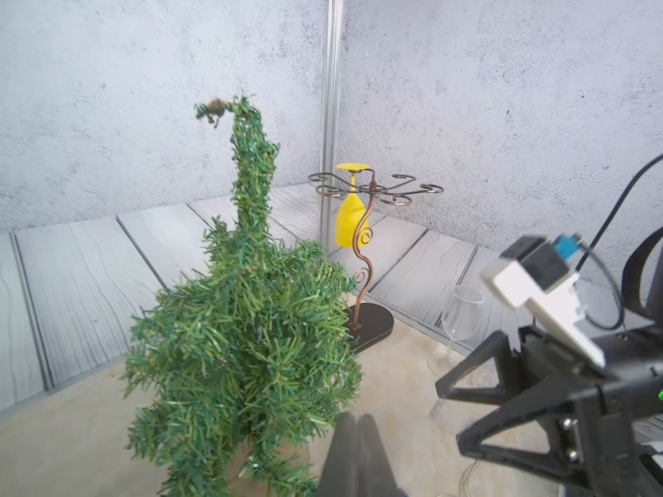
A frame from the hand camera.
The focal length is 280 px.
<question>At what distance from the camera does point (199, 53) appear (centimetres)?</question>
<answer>I'd estimate 53 centimetres.</answer>
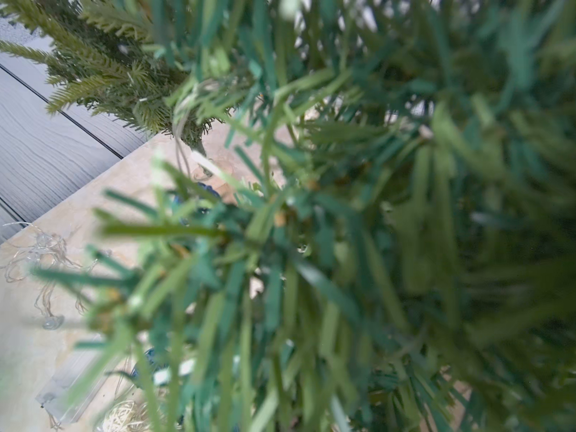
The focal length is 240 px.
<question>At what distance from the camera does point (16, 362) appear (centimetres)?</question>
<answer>I'd estimate 28 centimetres.</answer>
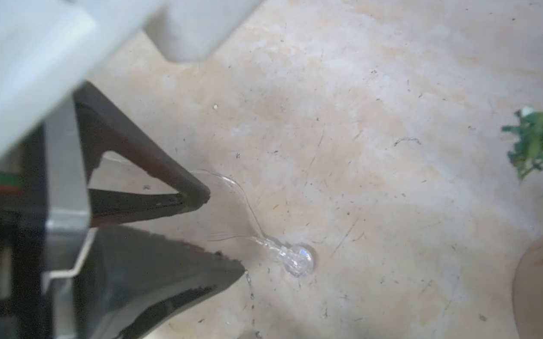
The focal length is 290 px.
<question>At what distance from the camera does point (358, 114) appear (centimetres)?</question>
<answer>I'd estimate 22 centimetres.</answer>
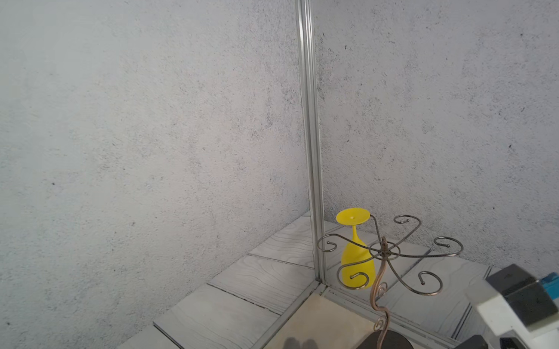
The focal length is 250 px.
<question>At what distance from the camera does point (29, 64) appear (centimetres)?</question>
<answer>I'd estimate 33 centimetres.</answer>
